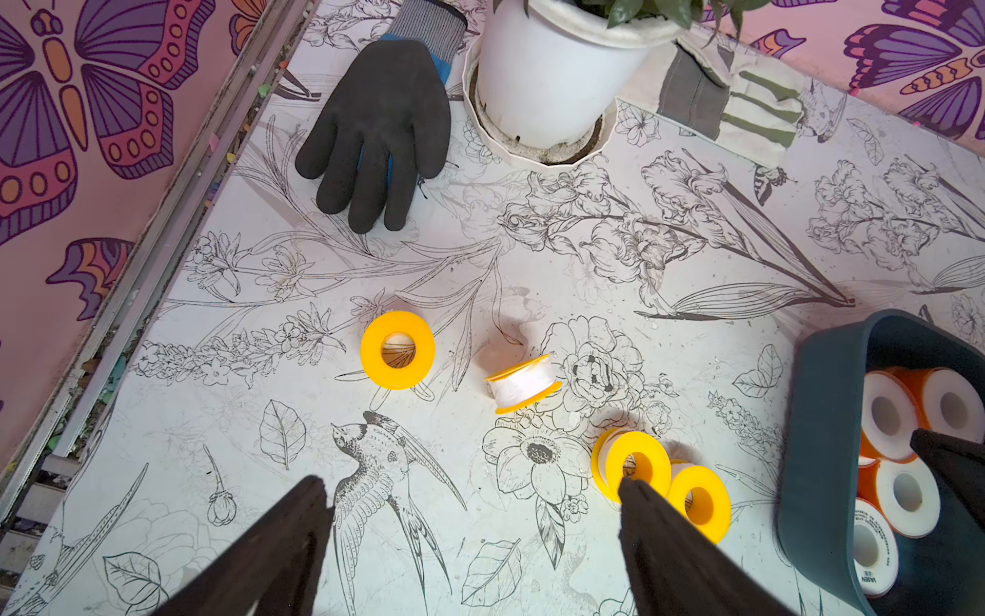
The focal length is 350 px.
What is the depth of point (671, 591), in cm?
7.4
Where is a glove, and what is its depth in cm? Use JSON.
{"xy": [377, 139], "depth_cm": 30.8}
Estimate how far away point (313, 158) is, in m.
0.304
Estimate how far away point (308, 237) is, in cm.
30.7
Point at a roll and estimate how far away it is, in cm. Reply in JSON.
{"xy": [873, 542], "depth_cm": 29.8}
